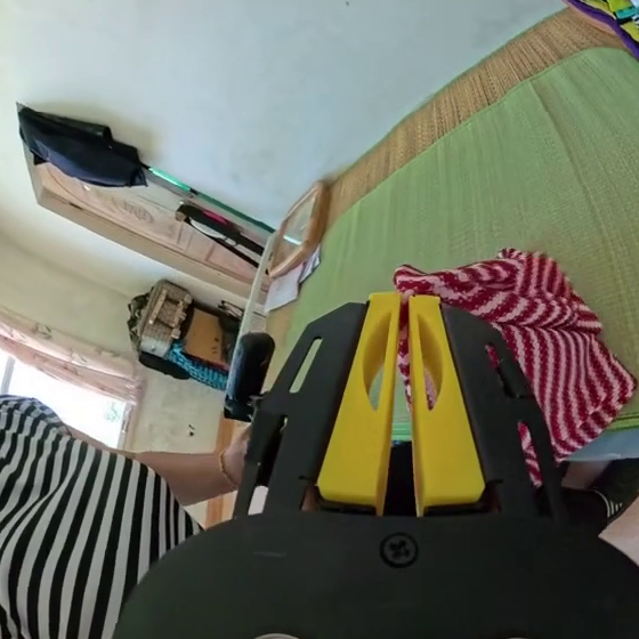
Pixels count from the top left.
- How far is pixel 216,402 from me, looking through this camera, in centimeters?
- 252.7 centimeters
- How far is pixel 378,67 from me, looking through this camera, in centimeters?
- 60.8 centimeters
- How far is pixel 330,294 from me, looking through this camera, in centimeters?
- 73.1 centimeters
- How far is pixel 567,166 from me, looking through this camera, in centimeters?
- 27.9 centimeters
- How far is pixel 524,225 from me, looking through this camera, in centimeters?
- 32.6 centimeters
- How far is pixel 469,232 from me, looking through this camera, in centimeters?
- 41.4 centimeters
